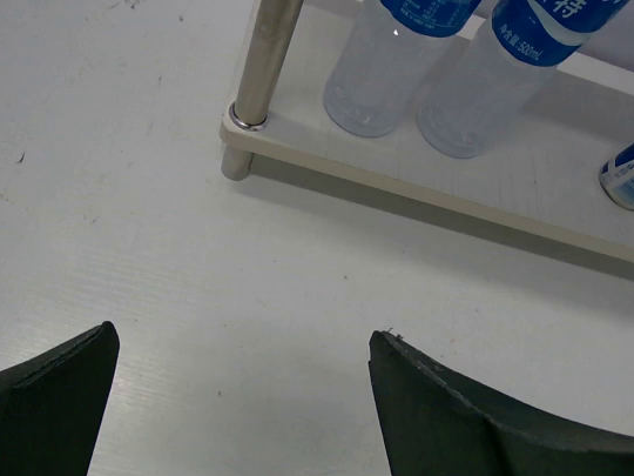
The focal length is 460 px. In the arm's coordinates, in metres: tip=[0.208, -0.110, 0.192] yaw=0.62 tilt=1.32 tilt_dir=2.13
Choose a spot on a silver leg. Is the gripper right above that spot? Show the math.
Silver leg: at (276, 17)
Where the gripper would land: (183, 419)
Gap right in the picture ≈ 0.019 m
Gap up in the picture ≈ 0.204 m
Picture right, in the arm's axes = (cos(yaw), sin(yaw)) = (cos(0.62), sin(0.62)) = (0.814, 0.581)
Picture up, in the arm's axes = (-sin(yaw), cos(yaw)) = (-0.581, 0.814)
Move = gap right × picture right + gap up × picture up = 0.019 × (0.814, 0.581) + 0.204 × (-0.581, 0.814) = (-0.103, 0.177) m
New position = tip + move = (0.208, -0.110) + (-0.103, 0.177) = (0.105, 0.067) m
Length of the move = √((-0.103)² + 0.177²) = 0.205 m
Lined up (within 0.02 m)? 0.205 ≥ 0.02, so no
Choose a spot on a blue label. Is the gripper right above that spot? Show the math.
Blue label: at (521, 34)
Where the gripper would land: (183, 419)
Gap right in the picture ≈ 0.170 m
Gap up in the picture ≈ 0.214 m
Picture right, in the arm's axes = (cos(yaw), sin(yaw)) = (cos(0.62), sin(0.62)) = (0.814, 0.581)
Picture up, in the arm's axes = (-sin(yaw), cos(yaw)) = (-0.581, 0.814)
Move = gap right × picture right + gap up × picture up = 0.170 × (0.814, 0.581) + 0.214 × (-0.581, 0.814) = (0.014, 0.273) m
New position = tip + move = (0.208, -0.110) + (0.014, 0.273) = (0.222, 0.163) m
Length of the move = √(0.014² + 0.273²) = 0.273 m
Lined up (within 0.02 m)? 0.273 ≥ 0.02, so no
